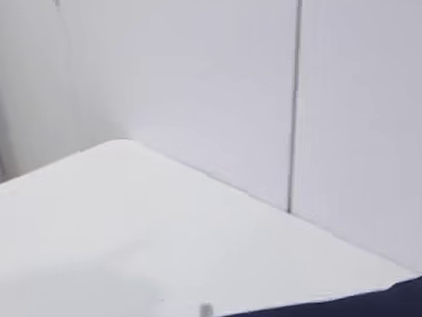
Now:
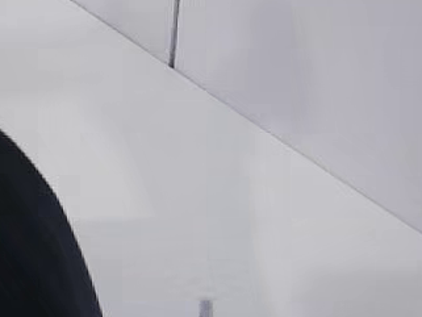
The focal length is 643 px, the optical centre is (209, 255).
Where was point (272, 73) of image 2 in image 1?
[375, 207]
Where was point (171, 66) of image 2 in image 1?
[290, 211]
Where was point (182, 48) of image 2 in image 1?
[298, 197]
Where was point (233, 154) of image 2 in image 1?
[353, 272]
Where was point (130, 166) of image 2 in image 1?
[275, 291]
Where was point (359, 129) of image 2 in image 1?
out of view
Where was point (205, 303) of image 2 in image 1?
out of view
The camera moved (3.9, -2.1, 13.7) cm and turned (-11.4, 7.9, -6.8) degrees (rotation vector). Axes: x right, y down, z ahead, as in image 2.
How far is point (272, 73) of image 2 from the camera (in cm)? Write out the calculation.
Same point in image 1: (375, 207)
Lens distortion: small
Corrected for the turn = (375, 207) rotated by (11.4, -7.9, 6.8) degrees = (299, 93)
Disparity in x = 299 - 272 = 27 px
Pixels from centre = 299 - 209 = 90 px
Depth = (focal length * move right - pixels from centre * move ahead) / disparity = (643 * 3.9 - 90 * 13.7) / 27 = (2507.7 - 1233) / 27 = 1274.7 / 27 = 47.2 cm
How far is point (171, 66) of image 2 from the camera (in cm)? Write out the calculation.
Same point in image 1: (290, 211)
Lens distortion: small
Corrected for the turn = (290, 211) rotated by (11.4, -7.9, 6.8) degrees = (215, 85)
Disparity in x = 215 - 171 = 44 px
Pixels from centre = 215 - 209 = 6 px
Depth = (focal length * move right - pixels from centre * move ahead) / disparity = (643 * 3.9 - 6 * 13.7) / 44 = (2507.7 - 82.2) / 44 = 2425.5 / 44 = 55.1 cm
